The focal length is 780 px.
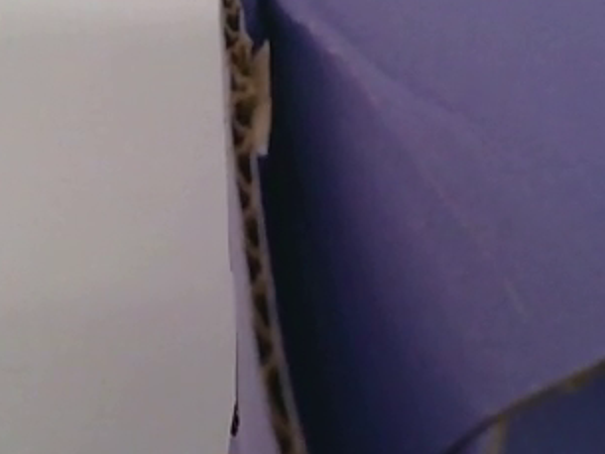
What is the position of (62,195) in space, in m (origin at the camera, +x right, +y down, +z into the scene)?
(-0.072, -0.010, 0.230)

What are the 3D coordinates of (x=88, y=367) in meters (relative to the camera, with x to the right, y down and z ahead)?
(-0.057, 0.038, 0.207)

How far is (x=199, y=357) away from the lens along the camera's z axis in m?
0.217

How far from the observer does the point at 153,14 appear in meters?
0.276

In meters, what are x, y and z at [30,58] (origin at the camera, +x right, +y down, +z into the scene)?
(-0.090, -0.056, 0.252)

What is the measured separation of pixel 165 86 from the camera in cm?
26.1

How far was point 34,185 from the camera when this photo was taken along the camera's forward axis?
0.229m

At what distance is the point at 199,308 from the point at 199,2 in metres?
0.123

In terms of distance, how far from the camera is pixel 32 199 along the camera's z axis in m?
0.226

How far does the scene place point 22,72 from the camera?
24.8cm

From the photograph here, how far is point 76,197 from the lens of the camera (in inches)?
9.09

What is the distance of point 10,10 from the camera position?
0.851ft

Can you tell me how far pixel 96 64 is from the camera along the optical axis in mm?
258
